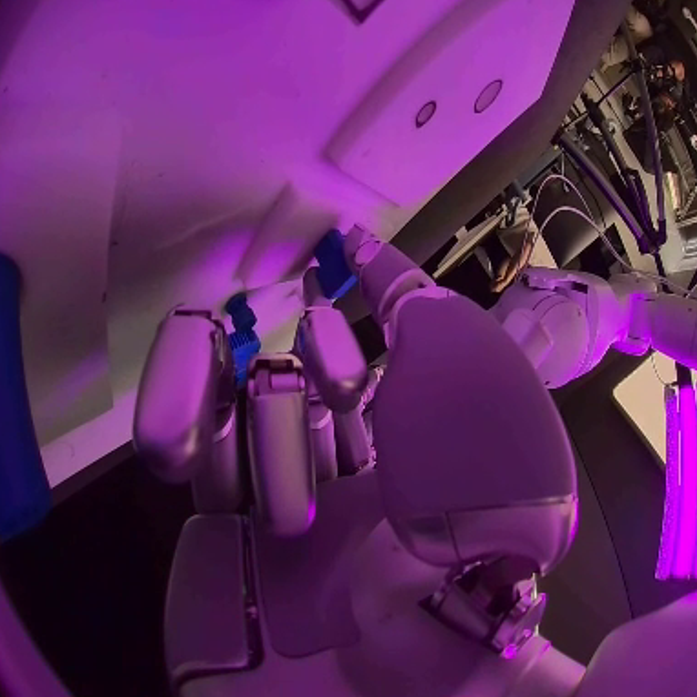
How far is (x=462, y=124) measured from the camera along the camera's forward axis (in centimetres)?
11.1

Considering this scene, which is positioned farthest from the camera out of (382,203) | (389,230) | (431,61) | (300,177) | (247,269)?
(389,230)

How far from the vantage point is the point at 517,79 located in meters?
0.090

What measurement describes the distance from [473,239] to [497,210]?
0.234 metres

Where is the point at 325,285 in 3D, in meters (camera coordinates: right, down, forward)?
(-0.013, -0.028, 0.136)

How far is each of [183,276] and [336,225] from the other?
0.083 m

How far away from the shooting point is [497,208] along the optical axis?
1233 mm

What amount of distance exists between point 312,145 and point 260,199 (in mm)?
27

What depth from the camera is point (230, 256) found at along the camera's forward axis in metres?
0.103

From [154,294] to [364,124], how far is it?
0.100 m

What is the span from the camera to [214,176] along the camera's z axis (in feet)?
0.212

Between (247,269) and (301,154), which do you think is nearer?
(301,154)

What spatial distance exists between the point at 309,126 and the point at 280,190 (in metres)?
0.026

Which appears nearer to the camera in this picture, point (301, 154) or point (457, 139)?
point (301, 154)

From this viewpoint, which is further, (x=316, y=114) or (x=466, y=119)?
(x=466, y=119)

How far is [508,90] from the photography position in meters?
0.098

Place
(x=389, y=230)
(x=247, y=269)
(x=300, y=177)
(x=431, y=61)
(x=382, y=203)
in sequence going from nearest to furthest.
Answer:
(x=431, y=61) → (x=300, y=177) → (x=247, y=269) → (x=382, y=203) → (x=389, y=230)

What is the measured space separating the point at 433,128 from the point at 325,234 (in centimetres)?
7.5

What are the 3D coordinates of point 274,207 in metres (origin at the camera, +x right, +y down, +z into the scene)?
(-0.032, -0.048, 0.096)

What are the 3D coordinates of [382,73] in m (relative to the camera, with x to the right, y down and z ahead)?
(0.010, -0.079, 0.066)

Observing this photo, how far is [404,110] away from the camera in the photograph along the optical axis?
7.9cm

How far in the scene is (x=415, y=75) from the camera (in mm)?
66

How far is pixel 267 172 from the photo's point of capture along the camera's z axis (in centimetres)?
7.8
